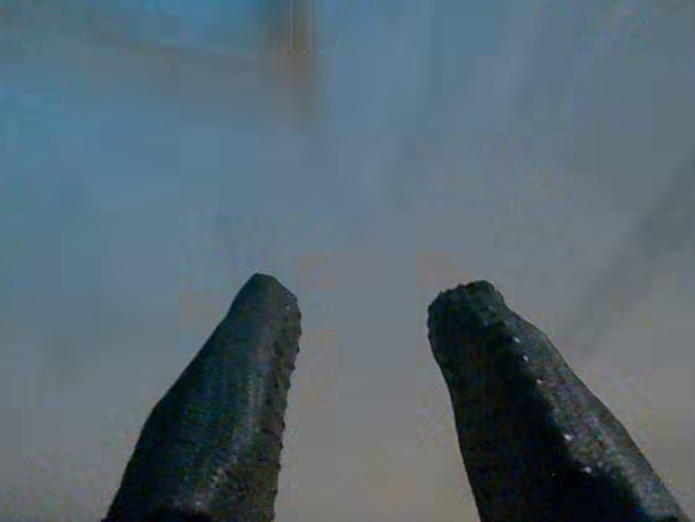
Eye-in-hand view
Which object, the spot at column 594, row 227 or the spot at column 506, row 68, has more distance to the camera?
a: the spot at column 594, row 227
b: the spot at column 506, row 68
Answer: a
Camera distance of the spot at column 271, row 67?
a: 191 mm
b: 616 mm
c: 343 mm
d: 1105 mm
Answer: a
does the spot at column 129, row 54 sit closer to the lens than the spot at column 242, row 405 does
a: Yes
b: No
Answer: b
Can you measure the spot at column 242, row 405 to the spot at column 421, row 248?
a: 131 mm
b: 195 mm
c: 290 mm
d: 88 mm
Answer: b
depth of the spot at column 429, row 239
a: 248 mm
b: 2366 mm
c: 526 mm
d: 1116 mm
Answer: a
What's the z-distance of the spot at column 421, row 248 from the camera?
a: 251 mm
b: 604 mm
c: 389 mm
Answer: a
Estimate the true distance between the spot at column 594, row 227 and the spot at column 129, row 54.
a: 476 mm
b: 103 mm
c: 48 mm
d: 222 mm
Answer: d
